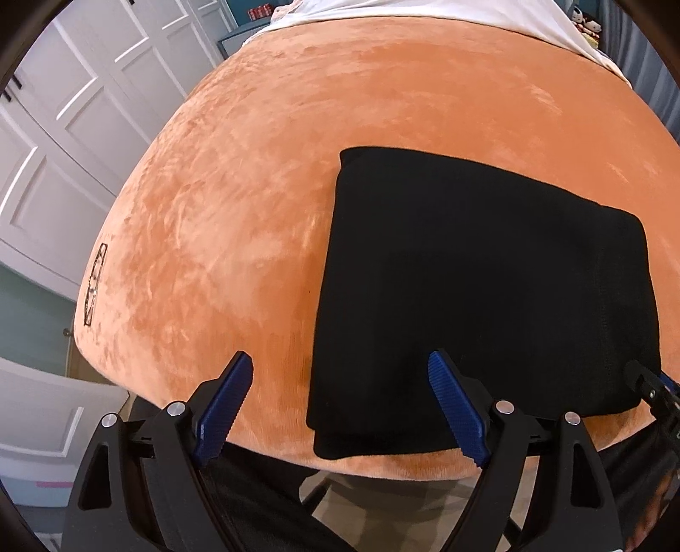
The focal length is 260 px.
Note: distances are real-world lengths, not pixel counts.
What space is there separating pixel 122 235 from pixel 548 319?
507mm

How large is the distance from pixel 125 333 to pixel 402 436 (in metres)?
0.304

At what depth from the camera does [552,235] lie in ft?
0.464

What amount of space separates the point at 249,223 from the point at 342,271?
0.467ft

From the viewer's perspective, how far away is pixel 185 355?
0.205 metres

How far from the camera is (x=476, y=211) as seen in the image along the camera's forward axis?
6.19 inches

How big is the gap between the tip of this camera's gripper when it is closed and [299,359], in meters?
0.068

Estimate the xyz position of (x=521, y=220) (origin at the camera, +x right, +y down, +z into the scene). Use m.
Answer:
(0.126, -0.046, 0.149)

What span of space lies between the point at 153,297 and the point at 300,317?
0.584ft

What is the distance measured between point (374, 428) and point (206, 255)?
0.728ft

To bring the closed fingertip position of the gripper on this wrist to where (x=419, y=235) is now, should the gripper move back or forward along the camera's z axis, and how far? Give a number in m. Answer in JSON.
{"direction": "forward", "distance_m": 0.025}

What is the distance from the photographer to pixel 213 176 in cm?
29.6

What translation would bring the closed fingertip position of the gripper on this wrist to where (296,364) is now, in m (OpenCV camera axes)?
(-0.033, 0.024, 0.057)

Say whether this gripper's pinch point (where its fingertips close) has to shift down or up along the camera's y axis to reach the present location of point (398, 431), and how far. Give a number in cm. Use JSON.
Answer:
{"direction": "down", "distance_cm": 3.9}

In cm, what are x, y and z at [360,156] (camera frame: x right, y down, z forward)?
(1.6, -10.4, 19.4)

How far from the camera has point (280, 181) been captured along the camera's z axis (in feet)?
0.866

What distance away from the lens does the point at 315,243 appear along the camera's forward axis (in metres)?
0.223

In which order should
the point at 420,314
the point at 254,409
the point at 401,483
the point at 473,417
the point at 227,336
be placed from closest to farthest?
the point at 473,417 < the point at 420,314 < the point at 254,409 < the point at 227,336 < the point at 401,483

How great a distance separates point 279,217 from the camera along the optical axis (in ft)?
0.796

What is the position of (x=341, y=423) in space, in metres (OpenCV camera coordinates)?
(0.000, 0.070, 0.122)

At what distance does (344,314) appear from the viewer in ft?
0.464

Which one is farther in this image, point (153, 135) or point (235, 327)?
point (153, 135)

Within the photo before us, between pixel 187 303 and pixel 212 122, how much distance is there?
13.85 inches

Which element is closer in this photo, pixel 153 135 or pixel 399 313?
pixel 399 313

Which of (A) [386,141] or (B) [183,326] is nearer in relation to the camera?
(B) [183,326]

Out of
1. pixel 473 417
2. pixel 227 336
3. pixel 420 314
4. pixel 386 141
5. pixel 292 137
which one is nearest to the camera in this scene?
pixel 473 417

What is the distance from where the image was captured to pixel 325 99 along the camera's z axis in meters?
0.321
